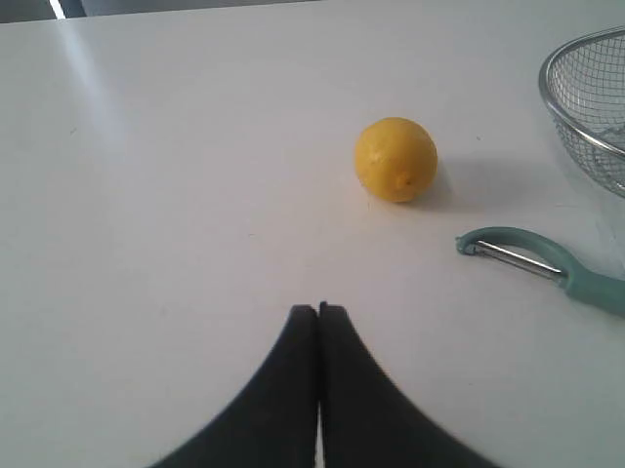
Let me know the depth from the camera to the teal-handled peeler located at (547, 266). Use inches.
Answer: 10.7 in
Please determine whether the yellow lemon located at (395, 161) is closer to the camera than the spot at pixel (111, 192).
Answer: yes
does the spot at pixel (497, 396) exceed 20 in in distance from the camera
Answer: no
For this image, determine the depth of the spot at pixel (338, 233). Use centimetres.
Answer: 31.3 cm
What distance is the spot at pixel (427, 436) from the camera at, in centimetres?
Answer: 6.6 cm
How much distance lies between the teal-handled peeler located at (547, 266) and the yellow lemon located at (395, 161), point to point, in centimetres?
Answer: 10.3 cm
